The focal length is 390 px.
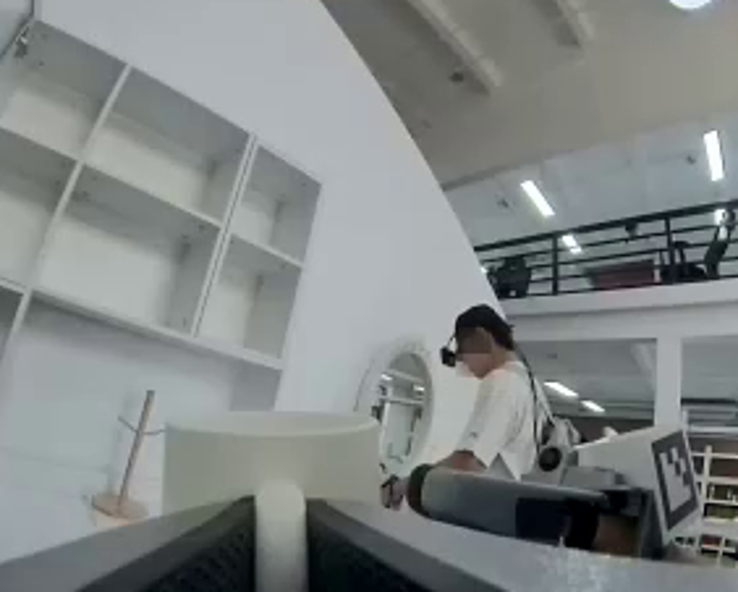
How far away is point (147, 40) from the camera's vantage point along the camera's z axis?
1079 millimetres

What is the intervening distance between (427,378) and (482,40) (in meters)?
4.05

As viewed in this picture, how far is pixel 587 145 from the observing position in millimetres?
4236

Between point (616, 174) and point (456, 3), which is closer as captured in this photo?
point (456, 3)

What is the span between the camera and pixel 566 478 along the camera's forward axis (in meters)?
0.24

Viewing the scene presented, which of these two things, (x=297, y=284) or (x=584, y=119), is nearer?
(x=297, y=284)

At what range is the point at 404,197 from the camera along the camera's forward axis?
2.03m

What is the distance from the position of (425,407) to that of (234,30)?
6.210ft

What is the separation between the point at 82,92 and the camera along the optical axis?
898 millimetres

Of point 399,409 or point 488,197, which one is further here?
point 488,197

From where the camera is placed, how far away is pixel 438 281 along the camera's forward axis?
2.17m

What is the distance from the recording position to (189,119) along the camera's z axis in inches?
40.23

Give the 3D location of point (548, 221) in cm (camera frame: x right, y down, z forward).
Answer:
(241.2, -99.1, 528.7)

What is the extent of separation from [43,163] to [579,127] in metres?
5.04

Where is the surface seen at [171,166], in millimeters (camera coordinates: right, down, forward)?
(-606, -423, 1112)

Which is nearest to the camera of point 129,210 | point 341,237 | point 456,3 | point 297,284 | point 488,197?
point 129,210

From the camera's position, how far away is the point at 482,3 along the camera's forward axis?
12.255 ft

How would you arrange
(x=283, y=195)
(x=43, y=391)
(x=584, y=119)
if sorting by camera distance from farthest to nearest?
1. (x=584, y=119)
2. (x=283, y=195)
3. (x=43, y=391)

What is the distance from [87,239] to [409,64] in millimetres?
4488

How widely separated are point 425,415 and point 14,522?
67.87 inches

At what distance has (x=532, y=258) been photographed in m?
4.76

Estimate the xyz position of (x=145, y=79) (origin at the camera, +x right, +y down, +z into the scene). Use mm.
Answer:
(-567, -596, 872)

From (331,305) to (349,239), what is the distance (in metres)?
0.31
